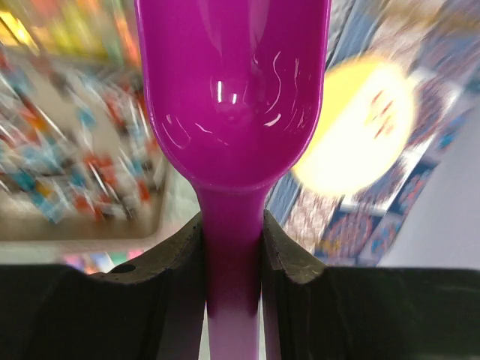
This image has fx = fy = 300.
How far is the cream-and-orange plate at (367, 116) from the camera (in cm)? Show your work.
Real size ~ 20.0 cm
Opposite edges: (336, 195), (383, 60)
Size in the image = sqrt((383 - 336)**2 + (195 - 60)**2) = 143 px
Depth = focal length * real size / size in the image = 300 * 20.0 / 143 = 42.0 cm
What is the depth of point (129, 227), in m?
0.360
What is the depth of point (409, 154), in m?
0.486
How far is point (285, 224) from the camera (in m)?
0.471
